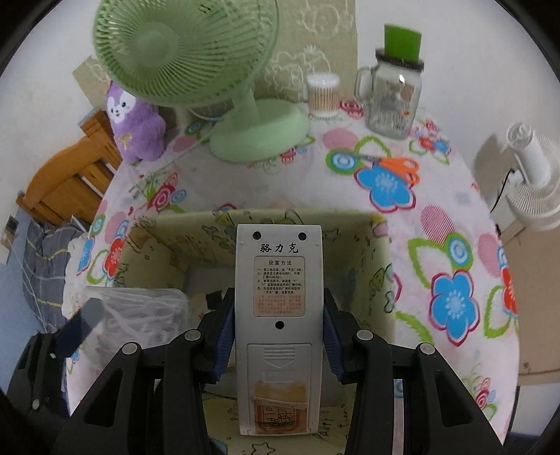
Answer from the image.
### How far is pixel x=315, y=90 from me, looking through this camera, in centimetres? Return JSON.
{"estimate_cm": 28.4}

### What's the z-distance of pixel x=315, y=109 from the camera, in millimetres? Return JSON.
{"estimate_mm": 320}

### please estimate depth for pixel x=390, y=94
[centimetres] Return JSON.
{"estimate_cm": 22.0}

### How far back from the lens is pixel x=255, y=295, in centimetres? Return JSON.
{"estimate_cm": 10.0}

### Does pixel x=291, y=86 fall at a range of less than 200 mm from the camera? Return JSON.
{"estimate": false}

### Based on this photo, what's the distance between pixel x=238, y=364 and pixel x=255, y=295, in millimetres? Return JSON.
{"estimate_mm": 36}

